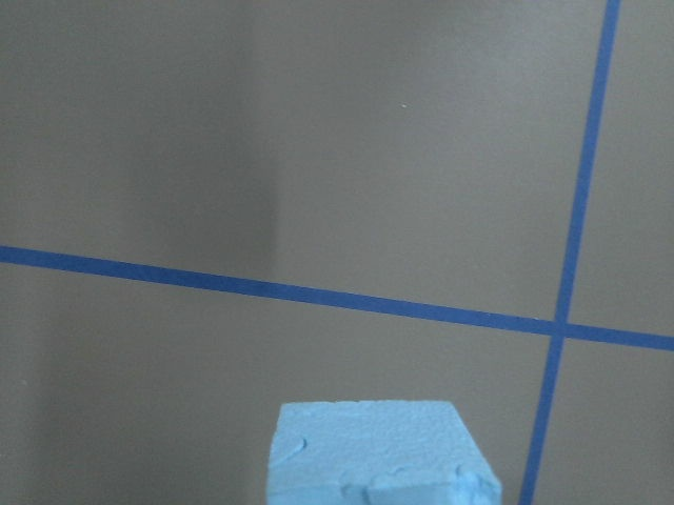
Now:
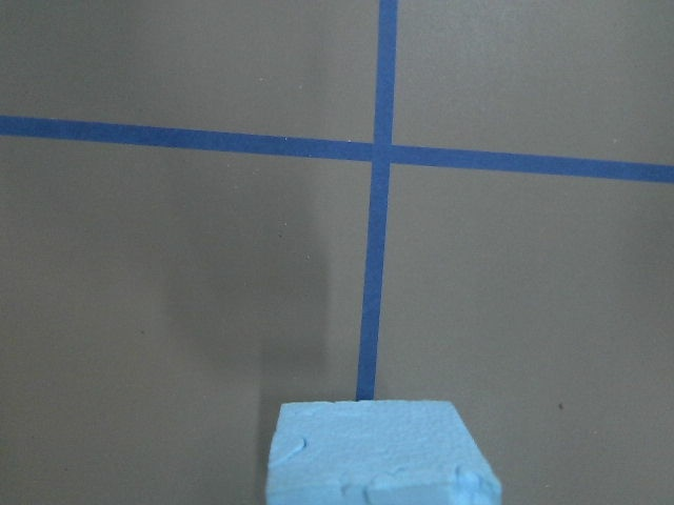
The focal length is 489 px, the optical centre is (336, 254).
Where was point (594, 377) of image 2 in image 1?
out of view
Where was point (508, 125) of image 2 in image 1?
[654, 313]
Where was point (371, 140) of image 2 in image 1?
[552, 319]
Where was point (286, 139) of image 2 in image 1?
[488, 315]
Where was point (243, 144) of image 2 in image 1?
[455, 317]
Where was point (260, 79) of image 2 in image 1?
[473, 267]
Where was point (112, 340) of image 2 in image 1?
hidden
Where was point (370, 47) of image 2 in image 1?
[559, 247]
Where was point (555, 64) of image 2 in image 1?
out of view
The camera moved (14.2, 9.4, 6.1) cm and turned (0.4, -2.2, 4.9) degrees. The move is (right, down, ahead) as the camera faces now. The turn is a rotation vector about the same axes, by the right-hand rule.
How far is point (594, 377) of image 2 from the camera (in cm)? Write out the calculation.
Same point in image 1: out of view, so can't triangulate
Estimated depth ≈ 27.8 cm
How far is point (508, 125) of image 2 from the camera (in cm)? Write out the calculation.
Same point in image 1: (654, 313)
Lens distortion: small
Without the rotation = (654, 313) rotated by (-0.4, 2.2, -4.9) degrees = (686, 289)
Disparity in x = 686 − 508 = 178 px
Pixels from centre = 686 − 336 = 350 px
Depth = (focal length × move right − pixels from centre × move ahead) / disparity = (489 × 14.2 − 350 × 6.1) / 178 = (6943.8 − 2135) / 178 = 4808.8 / 178 = 27.0 cm
